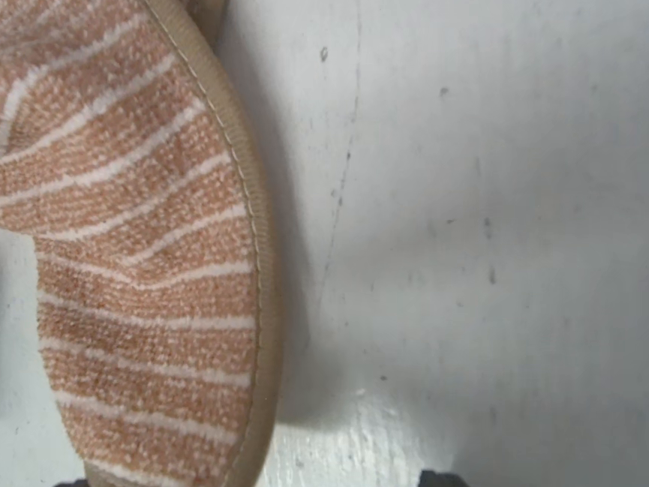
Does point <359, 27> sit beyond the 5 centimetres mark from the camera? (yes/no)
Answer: Yes
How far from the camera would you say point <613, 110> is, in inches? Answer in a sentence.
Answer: Point <613, 110> has a depth from the camera of 3.7 inches.
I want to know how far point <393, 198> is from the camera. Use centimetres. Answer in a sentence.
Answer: From the lens, point <393, 198> is about 11.1 centimetres away.
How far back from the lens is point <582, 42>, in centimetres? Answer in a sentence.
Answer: Seen from the camera, point <582, 42> lies at a depth of 9.4 centimetres.
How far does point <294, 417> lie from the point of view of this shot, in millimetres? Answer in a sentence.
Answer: Point <294, 417> has a depth from the camera of 129 millimetres.
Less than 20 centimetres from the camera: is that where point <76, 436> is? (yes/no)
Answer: Yes
